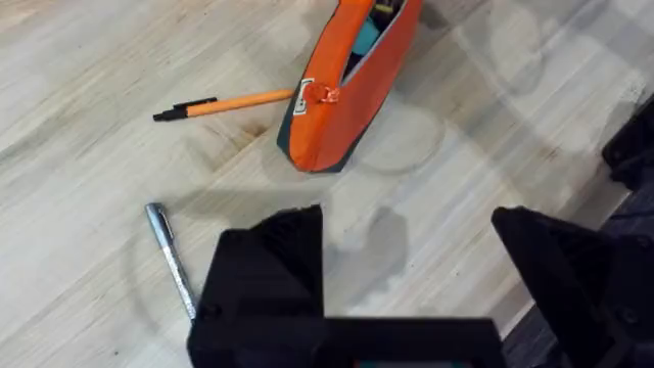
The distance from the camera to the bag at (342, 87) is 31.8 centimeters.
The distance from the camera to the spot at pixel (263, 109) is 39.9 centimeters.
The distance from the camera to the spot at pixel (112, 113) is 36.8 centimeters.
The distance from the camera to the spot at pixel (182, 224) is 37.2 centimeters.
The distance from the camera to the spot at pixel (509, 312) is 43.8 centimeters.
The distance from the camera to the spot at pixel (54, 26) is 36.5 centimeters.
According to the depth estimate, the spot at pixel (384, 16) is 34.1 centimeters from the camera.
